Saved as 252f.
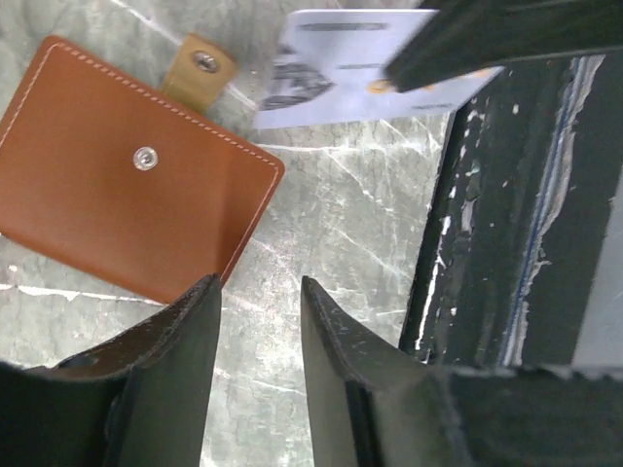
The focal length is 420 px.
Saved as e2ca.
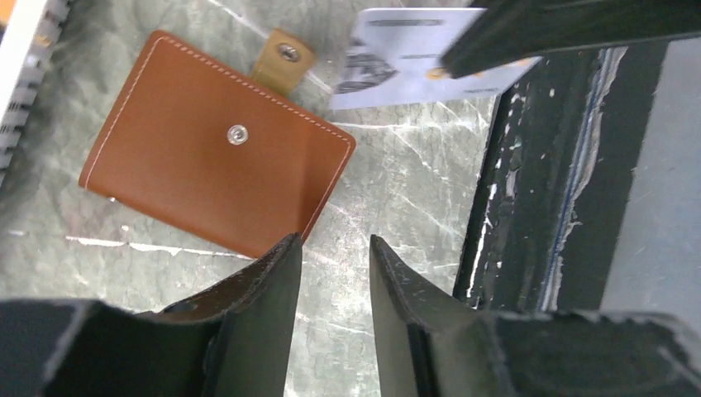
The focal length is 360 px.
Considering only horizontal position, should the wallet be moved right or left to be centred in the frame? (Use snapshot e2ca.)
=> right
